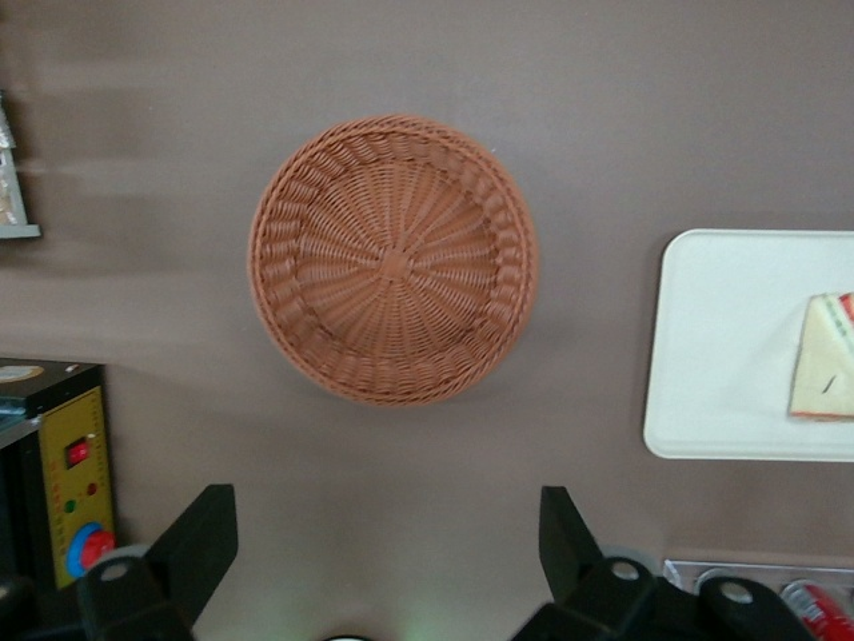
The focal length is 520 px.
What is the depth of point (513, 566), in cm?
65.5
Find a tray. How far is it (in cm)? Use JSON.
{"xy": [721, 347], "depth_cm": 58.4}
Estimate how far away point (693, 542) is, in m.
0.641
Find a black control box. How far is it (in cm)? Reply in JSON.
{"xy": [54, 468], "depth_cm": 53.8}
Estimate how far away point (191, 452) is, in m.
0.633
